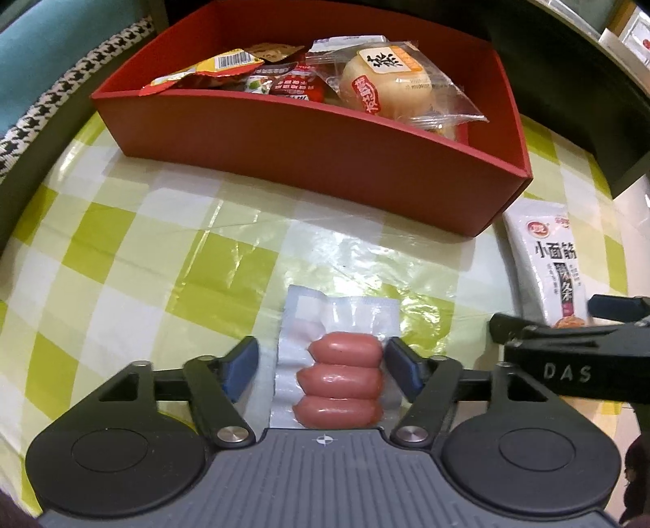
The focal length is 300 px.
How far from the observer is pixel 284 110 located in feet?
0.441

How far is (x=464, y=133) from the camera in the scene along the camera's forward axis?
221 mm

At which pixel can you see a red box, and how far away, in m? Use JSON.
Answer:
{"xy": [309, 150], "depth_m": 0.159}

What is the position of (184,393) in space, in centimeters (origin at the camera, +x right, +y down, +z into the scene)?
(-4.8, 4.1, 9.1)

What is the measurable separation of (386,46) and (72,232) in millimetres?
266

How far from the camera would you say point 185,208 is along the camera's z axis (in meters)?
0.186

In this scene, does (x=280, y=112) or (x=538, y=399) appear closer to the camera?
(x=538, y=399)

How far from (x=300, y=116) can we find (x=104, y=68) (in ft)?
0.857

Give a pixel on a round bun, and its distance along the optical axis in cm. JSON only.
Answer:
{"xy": [386, 83], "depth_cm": 14.1}

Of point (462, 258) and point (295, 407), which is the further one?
point (462, 258)

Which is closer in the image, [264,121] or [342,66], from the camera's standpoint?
[264,121]

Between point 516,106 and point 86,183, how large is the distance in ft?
1.083

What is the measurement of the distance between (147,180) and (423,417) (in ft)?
0.751

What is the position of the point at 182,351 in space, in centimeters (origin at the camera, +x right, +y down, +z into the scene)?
(-8.2, 4.4, 15.8)

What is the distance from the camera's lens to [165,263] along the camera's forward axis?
17.3 centimetres

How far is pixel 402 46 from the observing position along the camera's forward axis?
0.155 m

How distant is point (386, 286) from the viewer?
17.6 cm

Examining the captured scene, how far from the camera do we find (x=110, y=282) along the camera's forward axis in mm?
167

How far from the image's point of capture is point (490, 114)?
178mm
